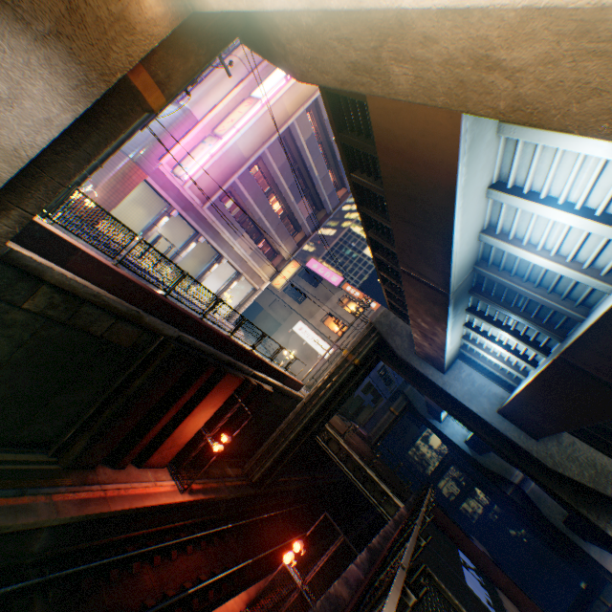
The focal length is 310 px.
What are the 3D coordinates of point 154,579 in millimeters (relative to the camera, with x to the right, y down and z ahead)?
(-5886, 10602, 11883)

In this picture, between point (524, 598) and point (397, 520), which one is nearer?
point (397, 520)

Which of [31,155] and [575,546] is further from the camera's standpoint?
[575,546]

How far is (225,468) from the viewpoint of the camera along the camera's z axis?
19984 millimetres

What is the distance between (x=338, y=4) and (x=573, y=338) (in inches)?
341

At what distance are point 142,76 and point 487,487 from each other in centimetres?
8896

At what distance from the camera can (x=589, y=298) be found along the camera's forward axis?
27.5ft

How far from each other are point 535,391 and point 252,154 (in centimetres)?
2173

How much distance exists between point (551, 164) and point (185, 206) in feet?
66.5

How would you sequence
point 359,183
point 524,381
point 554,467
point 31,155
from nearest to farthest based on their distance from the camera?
point 31,155 → point 359,183 → point 524,381 → point 554,467

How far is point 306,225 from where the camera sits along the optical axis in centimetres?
2956

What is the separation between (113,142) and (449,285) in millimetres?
9646

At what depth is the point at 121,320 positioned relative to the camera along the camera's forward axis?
10.7 metres

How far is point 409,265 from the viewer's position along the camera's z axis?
35.3 ft

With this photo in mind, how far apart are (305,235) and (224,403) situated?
19438 mm

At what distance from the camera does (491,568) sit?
1991cm

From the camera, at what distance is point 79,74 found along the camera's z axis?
4996 millimetres

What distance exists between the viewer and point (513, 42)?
312 cm

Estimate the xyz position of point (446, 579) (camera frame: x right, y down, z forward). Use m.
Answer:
(5.64, 11.00, 12.33)

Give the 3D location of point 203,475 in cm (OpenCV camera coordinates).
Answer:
(-588, 971, 1750)

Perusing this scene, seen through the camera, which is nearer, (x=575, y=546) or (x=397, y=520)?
(x=397, y=520)

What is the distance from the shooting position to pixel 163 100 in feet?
20.6

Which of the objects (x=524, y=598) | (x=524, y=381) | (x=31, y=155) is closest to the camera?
(x=31, y=155)
